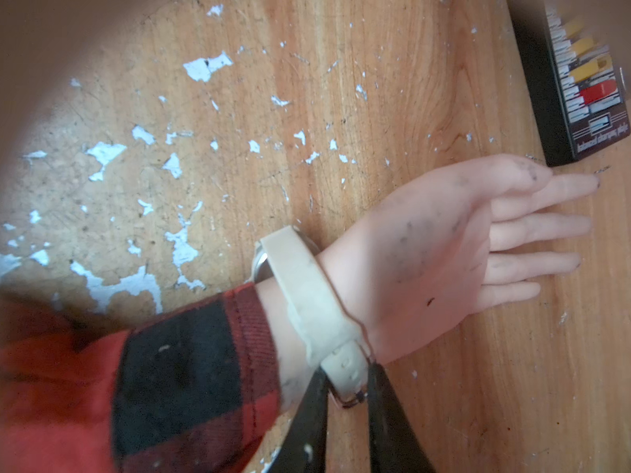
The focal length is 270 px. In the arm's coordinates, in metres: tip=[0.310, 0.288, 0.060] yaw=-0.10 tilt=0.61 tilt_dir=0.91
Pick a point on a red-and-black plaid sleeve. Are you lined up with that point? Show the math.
Red-and-black plaid sleeve: at (158, 398)
Spot straight below the gripper: (350, 381)
Error right in the picture ≈ -0.060 m
Error up in the picture ≈ 0.001 m
Picture right, in the arm's axes = (cos(yaw), sin(yaw)) = (cos(-0.10), sin(-0.10)) = (0.995, -0.100)
Picture up, in the arm's axes = (-sin(yaw), cos(yaw)) = (0.100, 0.995)
Move = error right × picture right + error up × picture up = -0.060 × (0.995, -0.100) + 0.001 × (0.100, 0.995) = (-0.060, 0.007) m
Goal = tip + move = (0.310, 0.288) + (-0.060, 0.007) = (0.250, 0.295) m
Length of the move = √((-0.060)² + 0.007²) = 0.060 m
Lined up (within 0.02 m)? 0.060 ≥ 0.02, so no
